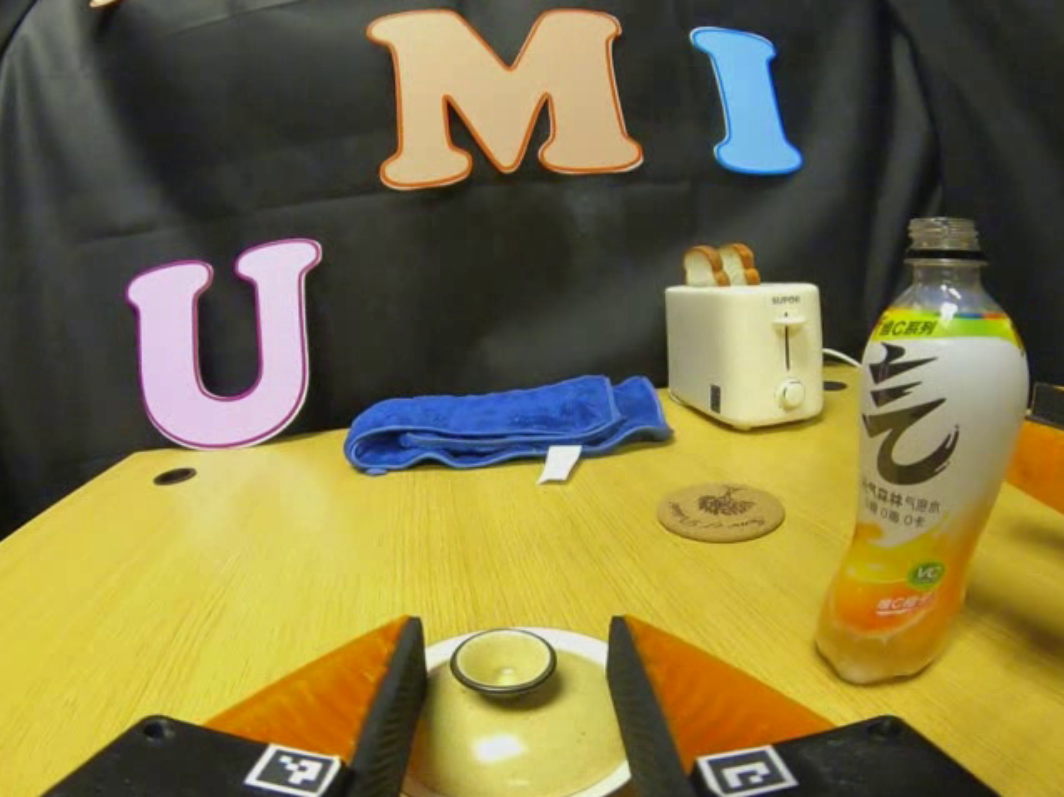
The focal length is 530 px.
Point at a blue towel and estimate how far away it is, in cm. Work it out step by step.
Pixel: (464, 431)
Edges: (345, 443), (659, 406)
Size in the image = sqrt((659 - 345)**2 + (443 - 406)**2) = 316 px
Real size ~ 38.1 cm
Distance = focal length * real size / size in the image = 530 * 38.1 / 316 = 63.9 cm
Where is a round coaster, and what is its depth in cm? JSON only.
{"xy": [716, 509], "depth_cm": 38.0}
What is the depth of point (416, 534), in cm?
39.9
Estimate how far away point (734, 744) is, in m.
0.075
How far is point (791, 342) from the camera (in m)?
0.545
